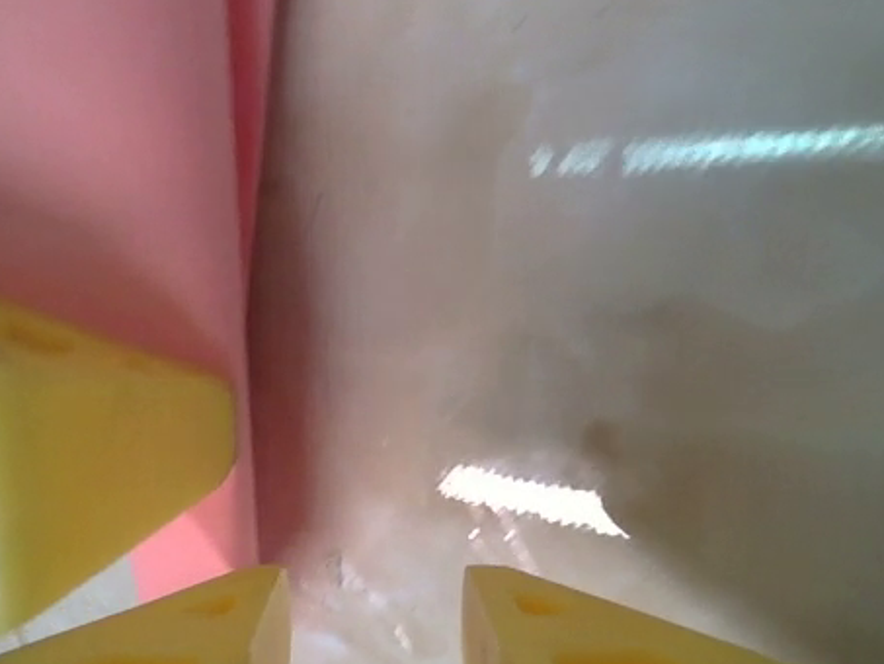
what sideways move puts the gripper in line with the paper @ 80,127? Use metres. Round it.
Left by 0.04 m
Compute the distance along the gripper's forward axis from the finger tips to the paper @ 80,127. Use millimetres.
44 mm
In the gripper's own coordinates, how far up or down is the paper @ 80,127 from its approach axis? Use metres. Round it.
Up by 0.05 m
